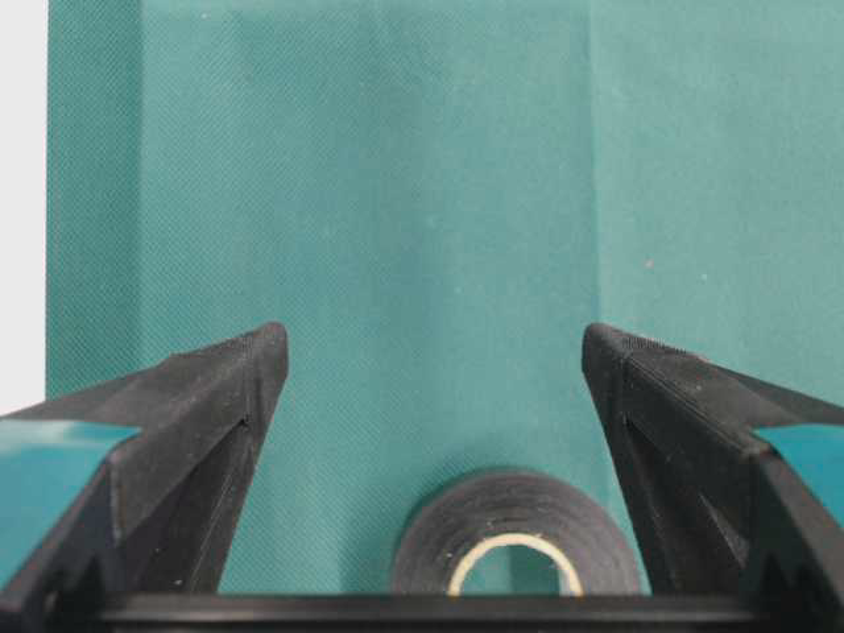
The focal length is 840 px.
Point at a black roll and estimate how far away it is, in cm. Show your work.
Location: (493, 508)
Edge pixels: (405, 532), (620, 532)
Size in pixels = 620 - 405 = 215 px
Actual size ≈ 5.9 cm
Distance from the camera = focal length × actual size / size in pixels = 840 × 5.9 / 215 = 23.1 cm
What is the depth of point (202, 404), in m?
0.118
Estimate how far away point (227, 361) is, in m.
0.133
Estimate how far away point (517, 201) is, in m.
0.256
